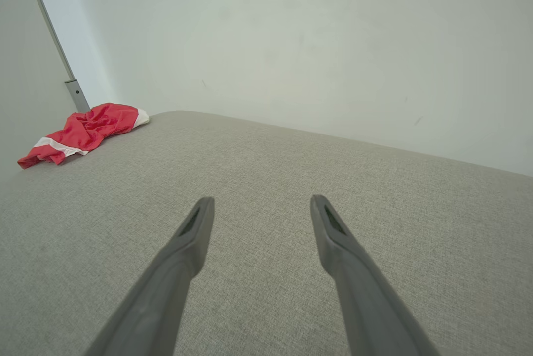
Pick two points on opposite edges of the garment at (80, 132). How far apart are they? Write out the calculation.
Real size ≈ 22.6 cm
Opposite edges: (19, 165), (131, 106)
Apparent size = √((131 − 19)² + (165 − 106)²) = 127 px
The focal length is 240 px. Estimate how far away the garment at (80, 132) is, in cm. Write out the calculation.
Depth = focal length × real size / apparent size = 240 × 22.6 / 127 = 42.7 cm
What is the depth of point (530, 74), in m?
0.348
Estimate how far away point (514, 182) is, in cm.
26.9
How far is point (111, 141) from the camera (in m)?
0.435
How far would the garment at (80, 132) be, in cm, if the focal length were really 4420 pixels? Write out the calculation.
Depth = focal length × real size / apparent size = 4420 × 22.6 / 127 = 786.6 cm
